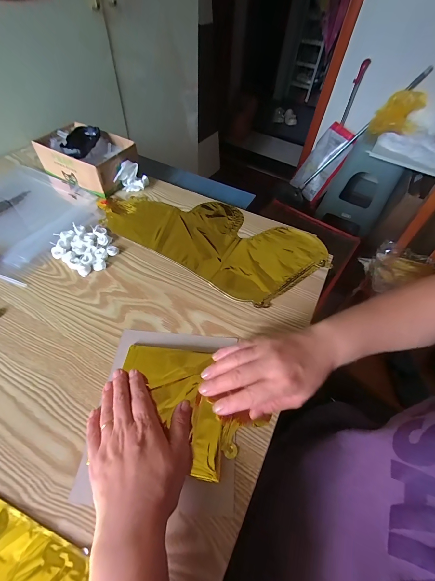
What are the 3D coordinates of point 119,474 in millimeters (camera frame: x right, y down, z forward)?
(-86, 161, 223)

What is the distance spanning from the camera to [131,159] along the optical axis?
56.5 centimetres

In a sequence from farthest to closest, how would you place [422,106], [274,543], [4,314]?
[422,106], [4,314], [274,543]

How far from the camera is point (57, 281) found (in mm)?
414

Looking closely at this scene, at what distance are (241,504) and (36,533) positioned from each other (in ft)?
0.635

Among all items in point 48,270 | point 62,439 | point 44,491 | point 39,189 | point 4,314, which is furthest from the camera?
point 39,189

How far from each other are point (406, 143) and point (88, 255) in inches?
75.29

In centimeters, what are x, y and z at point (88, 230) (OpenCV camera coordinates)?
(-24.5, -11.3, 48.3)

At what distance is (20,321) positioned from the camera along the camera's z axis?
36.8cm

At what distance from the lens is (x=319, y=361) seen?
0.282 meters

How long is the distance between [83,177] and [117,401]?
47.9 cm

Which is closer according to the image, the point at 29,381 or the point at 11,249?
the point at 29,381

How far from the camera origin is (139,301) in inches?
15.71

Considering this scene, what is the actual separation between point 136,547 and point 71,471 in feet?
0.409

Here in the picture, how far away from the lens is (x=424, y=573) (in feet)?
0.483

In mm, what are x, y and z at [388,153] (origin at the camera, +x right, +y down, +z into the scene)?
(971, -777, 1442)

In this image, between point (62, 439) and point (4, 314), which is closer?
point (62, 439)

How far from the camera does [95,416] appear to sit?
0.288m

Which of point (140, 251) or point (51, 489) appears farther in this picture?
point (140, 251)

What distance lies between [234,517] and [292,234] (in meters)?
0.442

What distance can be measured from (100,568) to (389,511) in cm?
20.8

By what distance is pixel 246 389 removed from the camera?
267mm

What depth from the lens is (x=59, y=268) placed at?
429 millimetres
